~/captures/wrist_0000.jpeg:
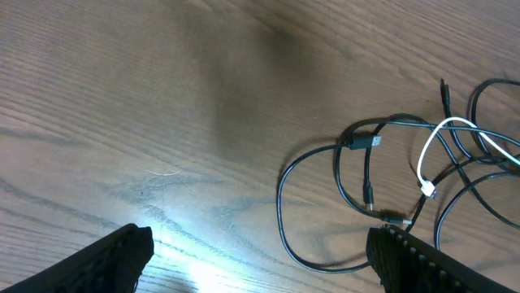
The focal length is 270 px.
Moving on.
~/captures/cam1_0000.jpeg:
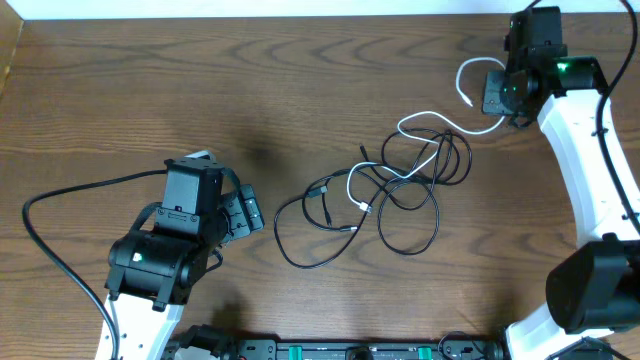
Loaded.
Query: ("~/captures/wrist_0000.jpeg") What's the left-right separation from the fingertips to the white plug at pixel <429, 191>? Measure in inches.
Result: 8.3 in to the right.
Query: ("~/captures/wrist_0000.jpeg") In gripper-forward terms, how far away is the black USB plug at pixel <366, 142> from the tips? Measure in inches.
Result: That'd be 8.5 in.
